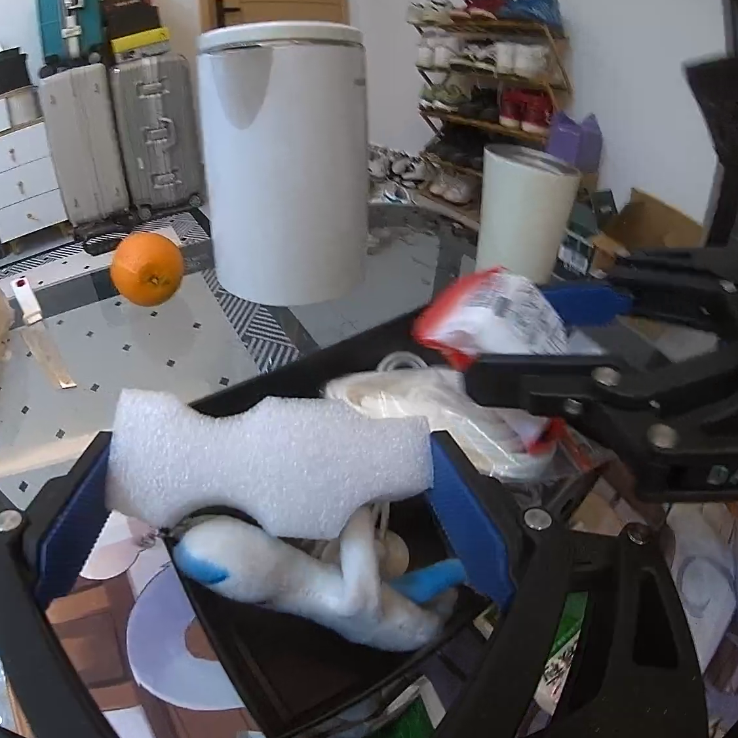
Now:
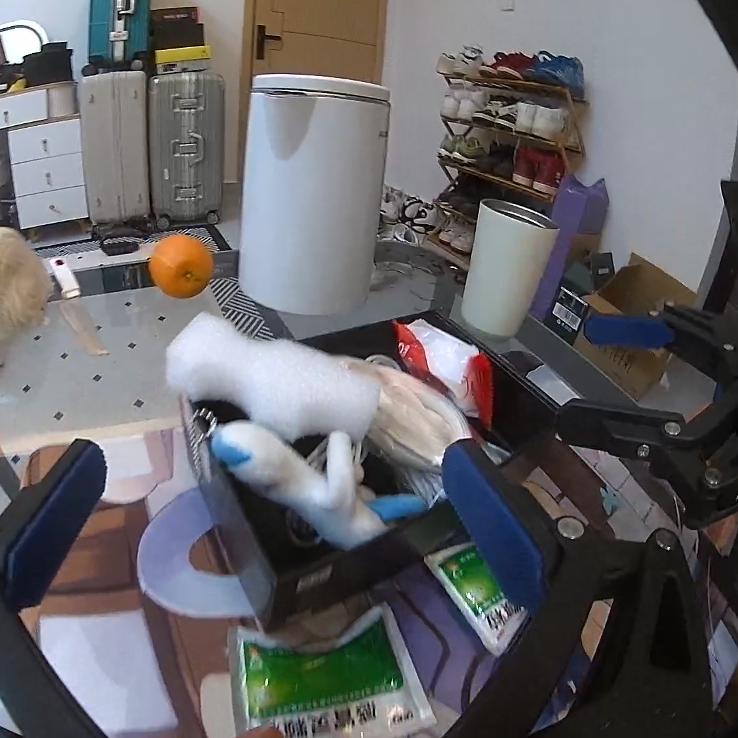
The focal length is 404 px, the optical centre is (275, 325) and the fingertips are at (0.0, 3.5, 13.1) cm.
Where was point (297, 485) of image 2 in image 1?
[301, 593]
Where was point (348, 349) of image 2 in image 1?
[357, 358]
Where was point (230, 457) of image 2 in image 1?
[200, 574]
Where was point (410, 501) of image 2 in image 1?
[451, 568]
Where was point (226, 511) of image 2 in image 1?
[208, 619]
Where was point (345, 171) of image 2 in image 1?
[317, 131]
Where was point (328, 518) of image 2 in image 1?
[351, 623]
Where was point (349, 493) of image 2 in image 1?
[371, 598]
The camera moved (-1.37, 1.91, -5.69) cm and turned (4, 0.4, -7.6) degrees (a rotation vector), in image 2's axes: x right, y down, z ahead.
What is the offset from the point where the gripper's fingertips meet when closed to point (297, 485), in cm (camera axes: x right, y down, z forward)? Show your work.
Same point in image 1: (301, 593)
Lens distortion: too large to triangulate
Estimated depth: about 14.5 cm
Right of the camera: about 0.8 cm
Down from the camera: about 6.1 cm
From the fingertips = (right, down, depth) - fingertips = (0.8, 6.1, 14.5) - (0.0, 3.5, 13.1) = (0.8, 2.6, 1.4) cm
Is that point where the fingertips would close? no
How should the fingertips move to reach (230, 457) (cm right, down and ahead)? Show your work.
Same point in image 1: (200, 574)
Lens distortion: too large to triangulate
Estimated depth: about 14.0 cm
Right of the camera: about -1.6 cm
Down from the camera: about 4.8 cm
From the fingertips = (right, down, depth) - fingertips = (-1.6, 4.8, 14.0) - (0.0, 3.5, 13.1) = (-1.6, 1.3, 0.9) cm
Is that point where the fingertips would close? maybe
